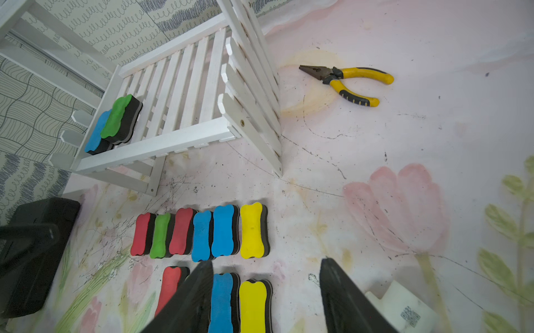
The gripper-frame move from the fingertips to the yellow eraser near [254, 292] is 1 centimeter left, 15 centimeters down and 8 centimeters forward.
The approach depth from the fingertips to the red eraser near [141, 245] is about 18 centimeters.
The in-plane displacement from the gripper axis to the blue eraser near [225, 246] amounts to 6 centimeters left and 14 centimeters down.
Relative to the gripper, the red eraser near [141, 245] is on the left.
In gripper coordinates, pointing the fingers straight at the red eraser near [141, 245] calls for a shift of 23 centimeters left and 19 centimeters down.
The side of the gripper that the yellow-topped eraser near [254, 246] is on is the left.
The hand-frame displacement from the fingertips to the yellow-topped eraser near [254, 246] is 1 centimeter left, 12 centimeters down and 12 centimeters forward.
